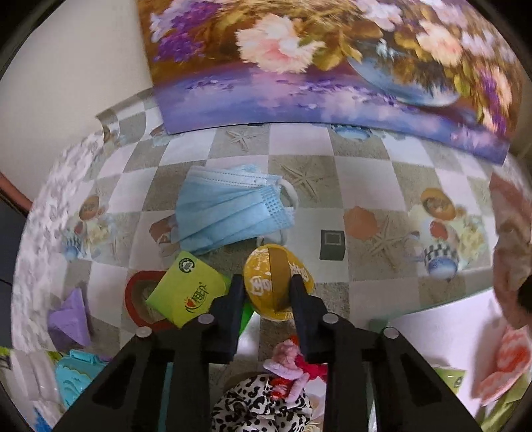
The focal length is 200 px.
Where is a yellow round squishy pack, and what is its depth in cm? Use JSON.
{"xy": [270, 266], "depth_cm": 12.6}
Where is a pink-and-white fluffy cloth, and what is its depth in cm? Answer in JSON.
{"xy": [287, 362], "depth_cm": 10.1}
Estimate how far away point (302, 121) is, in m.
0.213
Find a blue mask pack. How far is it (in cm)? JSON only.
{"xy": [222, 207], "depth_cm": 14.7}
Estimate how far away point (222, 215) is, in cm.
14.6
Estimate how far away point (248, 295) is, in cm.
11.6
